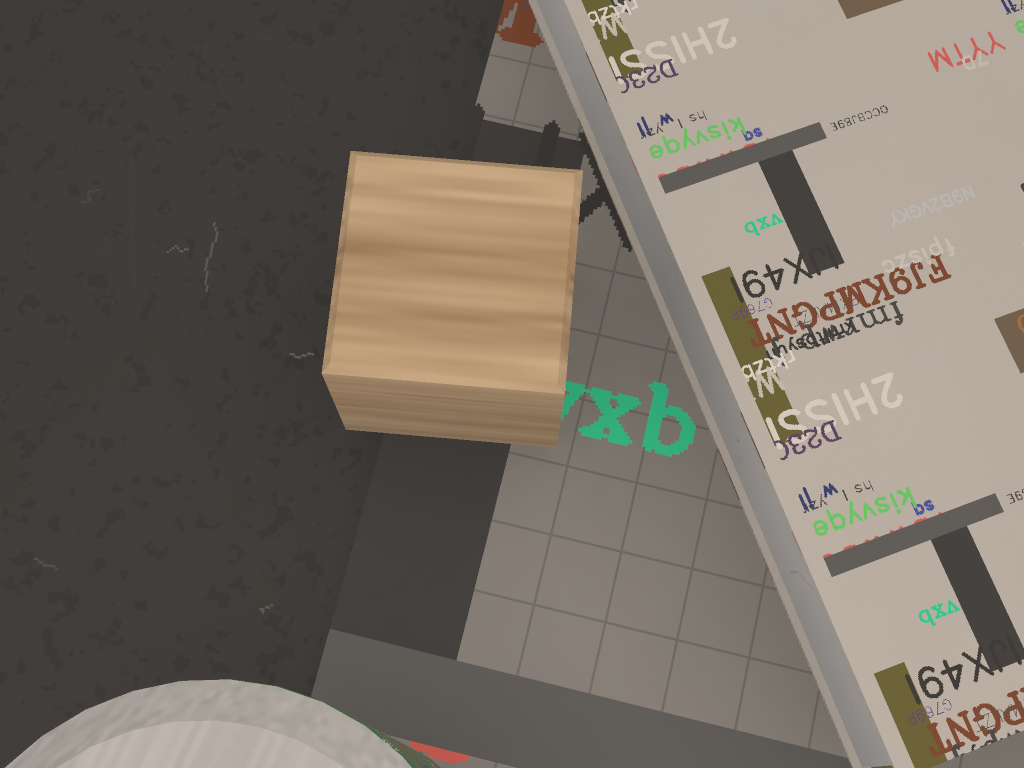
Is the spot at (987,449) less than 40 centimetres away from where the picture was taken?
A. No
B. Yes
B. Yes
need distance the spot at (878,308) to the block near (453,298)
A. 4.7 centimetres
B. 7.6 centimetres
B. 7.6 centimetres
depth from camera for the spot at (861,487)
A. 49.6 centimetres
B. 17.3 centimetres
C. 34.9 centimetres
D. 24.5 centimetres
D. 24.5 centimetres
